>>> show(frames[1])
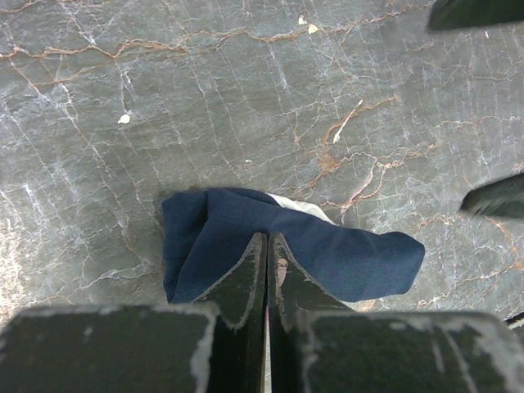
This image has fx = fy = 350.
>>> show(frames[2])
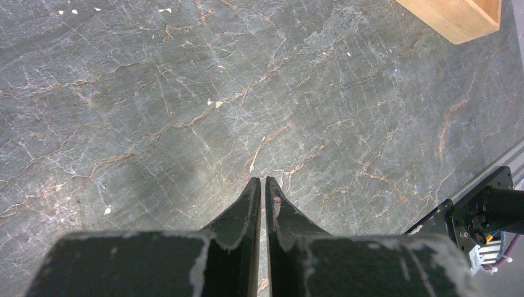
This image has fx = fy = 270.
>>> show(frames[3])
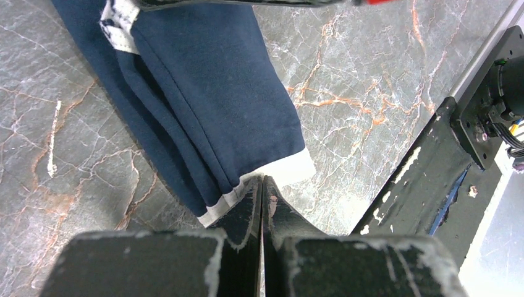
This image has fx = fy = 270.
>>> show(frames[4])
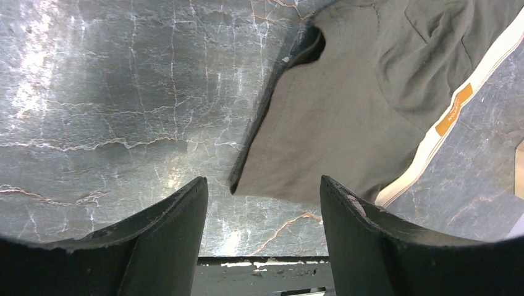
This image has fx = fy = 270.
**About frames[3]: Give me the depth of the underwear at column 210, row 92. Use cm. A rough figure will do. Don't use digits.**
Fourteen centimetres

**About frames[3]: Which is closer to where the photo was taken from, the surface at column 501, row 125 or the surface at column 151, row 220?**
The surface at column 151, row 220

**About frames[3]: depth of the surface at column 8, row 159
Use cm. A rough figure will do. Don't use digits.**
Eleven centimetres

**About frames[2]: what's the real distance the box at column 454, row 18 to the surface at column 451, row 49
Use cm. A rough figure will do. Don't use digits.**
Six centimetres

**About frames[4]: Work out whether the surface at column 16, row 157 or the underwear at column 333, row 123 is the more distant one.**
The underwear at column 333, row 123

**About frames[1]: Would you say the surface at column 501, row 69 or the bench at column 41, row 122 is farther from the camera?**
The surface at column 501, row 69

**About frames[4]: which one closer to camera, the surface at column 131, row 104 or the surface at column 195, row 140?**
The surface at column 131, row 104

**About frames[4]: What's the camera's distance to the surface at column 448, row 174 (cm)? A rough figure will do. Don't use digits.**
Thirty-four centimetres

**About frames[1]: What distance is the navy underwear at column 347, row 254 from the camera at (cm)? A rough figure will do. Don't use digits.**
Fifteen centimetres

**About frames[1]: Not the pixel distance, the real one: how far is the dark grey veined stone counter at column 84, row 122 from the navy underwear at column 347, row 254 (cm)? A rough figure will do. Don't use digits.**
Twelve centimetres

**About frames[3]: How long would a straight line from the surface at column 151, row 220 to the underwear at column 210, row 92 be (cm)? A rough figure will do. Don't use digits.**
Seven centimetres

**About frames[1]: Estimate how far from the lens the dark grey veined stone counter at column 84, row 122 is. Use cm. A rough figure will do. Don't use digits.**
Fourteen centimetres

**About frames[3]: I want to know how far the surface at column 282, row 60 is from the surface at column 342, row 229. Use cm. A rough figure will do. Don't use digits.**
Twelve centimetres

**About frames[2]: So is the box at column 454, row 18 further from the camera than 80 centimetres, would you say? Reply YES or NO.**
NO

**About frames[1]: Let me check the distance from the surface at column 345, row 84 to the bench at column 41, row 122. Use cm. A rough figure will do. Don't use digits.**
Fifteen centimetres

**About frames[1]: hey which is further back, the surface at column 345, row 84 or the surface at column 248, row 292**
The surface at column 345, row 84

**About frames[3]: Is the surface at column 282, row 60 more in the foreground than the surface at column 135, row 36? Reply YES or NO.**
NO

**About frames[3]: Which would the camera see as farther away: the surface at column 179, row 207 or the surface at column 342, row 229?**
The surface at column 342, row 229

